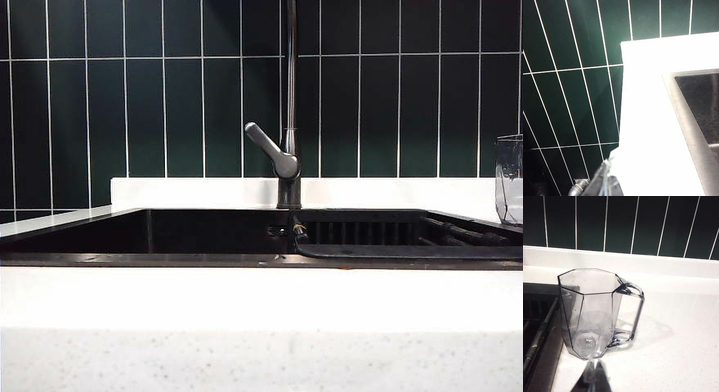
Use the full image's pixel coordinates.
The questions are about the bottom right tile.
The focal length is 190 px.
Straight-line distance, the mug near (595, 312) to the white speckled counter near (691, 331), in m? Roughly is fine. Return JSON. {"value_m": 0.19}
Looking at this photo, what's the depth of the mug near (595, 312), in m? Roughly is fine. Return JSON. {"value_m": 0.21}
What distance is the white speckled counter near (691, 331) from the camera at, in m? Roughly is fine. Return JSON. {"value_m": 0.33}
What's the camera's distance to the spot at pixel (625, 285), in m? Roughly is fine. Return JSON. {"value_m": 0.22}
What's the depth to the spot at pixel (672, 343), in m? Roughly is fine. Return JSON. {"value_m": 0.29}
Which is more close to camera, the spot at pixel (672, 268) or the spot at pixel (594, 314)? Return JSON. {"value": "spot at pixel (594, 314)"}
The spot at pixel (545, 381) closer than 0.083 m to the lens? Return JSON. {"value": false}
What's the length of the vector from the spot at pixel (545, 381) to the spot at pixel (594, 314), in m? Roughly is fine. Return JSON. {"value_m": 0.09}
